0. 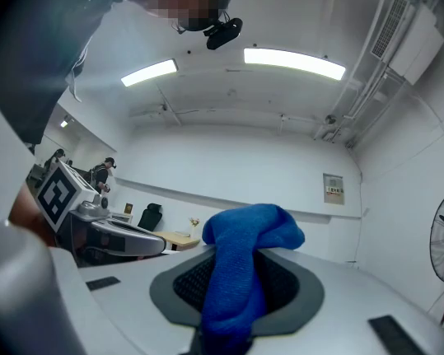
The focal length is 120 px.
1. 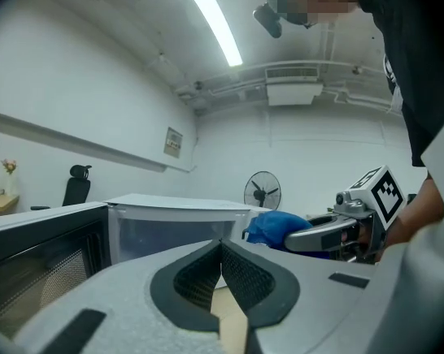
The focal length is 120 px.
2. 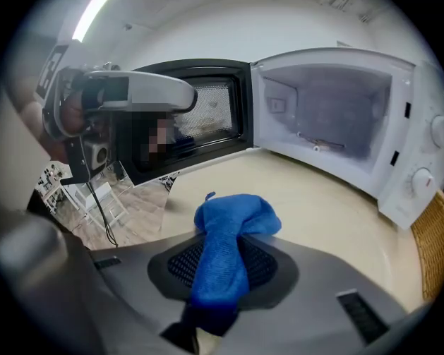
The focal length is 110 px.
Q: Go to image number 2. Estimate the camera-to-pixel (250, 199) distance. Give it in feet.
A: The camera is 0.4 ft from pixel (250, 199).
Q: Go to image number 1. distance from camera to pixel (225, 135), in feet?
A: Somewhere near 9.0 ft.
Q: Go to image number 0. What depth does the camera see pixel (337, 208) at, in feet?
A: 5.2 ft.
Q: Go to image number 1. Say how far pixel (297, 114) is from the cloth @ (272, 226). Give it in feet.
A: I get 9.4 ft.
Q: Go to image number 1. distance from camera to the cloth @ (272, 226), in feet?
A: Around 0.5 ft.
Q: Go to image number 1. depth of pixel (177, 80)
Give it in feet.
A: I'd estimate 6.5 ft.
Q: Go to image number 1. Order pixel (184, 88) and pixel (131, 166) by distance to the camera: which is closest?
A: The nearer one is pixel (131, 166).
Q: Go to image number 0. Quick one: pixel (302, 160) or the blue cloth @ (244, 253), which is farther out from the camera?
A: Pixel (302, 160), by depth.
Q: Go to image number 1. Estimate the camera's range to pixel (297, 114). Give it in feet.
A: About 7.2 ft.
